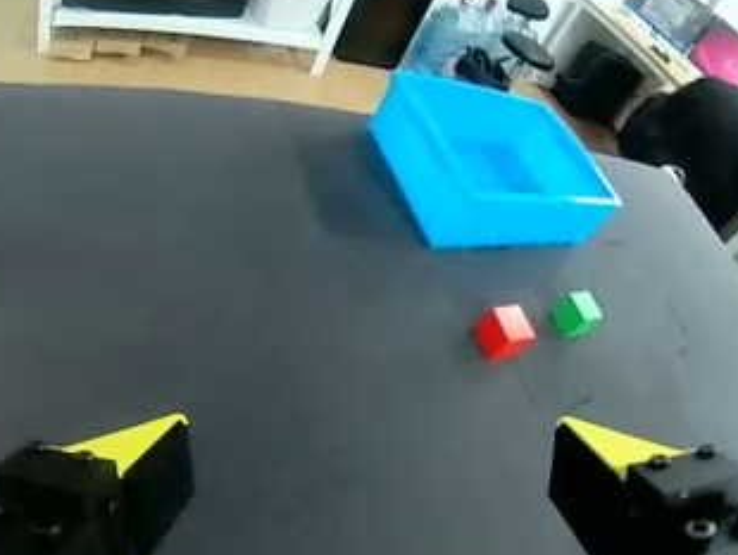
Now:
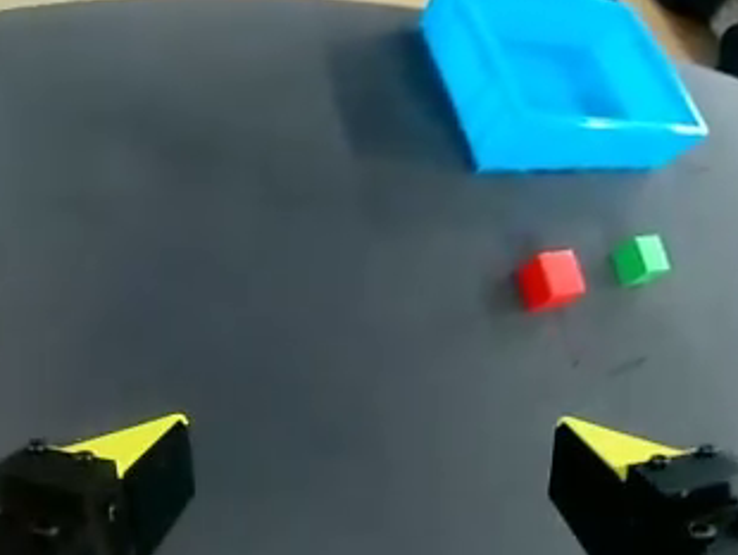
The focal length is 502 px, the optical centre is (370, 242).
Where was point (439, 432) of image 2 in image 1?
[427, 461]
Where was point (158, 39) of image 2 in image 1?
[144, 124]
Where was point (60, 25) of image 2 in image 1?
[53, 101]
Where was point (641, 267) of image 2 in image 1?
[579, 319]
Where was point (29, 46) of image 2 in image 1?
[24, 116]
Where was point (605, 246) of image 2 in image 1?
[544, 306]
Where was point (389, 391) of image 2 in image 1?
[379, 428]
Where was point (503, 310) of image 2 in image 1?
[464, 358]
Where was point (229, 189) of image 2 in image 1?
[220, 257]
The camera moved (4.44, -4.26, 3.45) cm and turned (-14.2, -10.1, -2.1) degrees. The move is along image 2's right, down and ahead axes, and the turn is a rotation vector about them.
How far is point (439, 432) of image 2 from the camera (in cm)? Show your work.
In image 1: (427, 461)
Lens distortion: too large to triangulate
Estimated depth ~ 26.3 cm
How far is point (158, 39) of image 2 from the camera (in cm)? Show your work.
In image 1: (144, 124)
Lens distortion: too large to triangulate
Estimated depth ~ 33.1 cm
